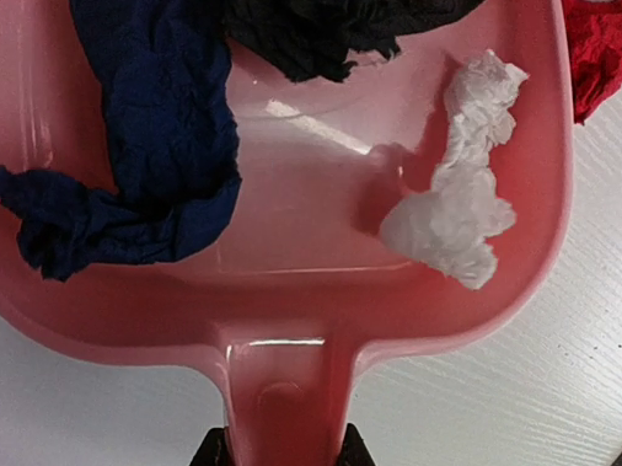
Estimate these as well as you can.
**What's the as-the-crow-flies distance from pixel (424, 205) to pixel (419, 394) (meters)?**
0.079 m.

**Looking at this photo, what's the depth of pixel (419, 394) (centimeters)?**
13.5 cm.

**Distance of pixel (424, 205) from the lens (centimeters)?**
8.8 cm.

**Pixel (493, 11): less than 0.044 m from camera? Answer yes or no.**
No.

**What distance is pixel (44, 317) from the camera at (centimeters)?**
6.8 cm.

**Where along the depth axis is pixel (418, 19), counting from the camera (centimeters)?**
7.4 cm.

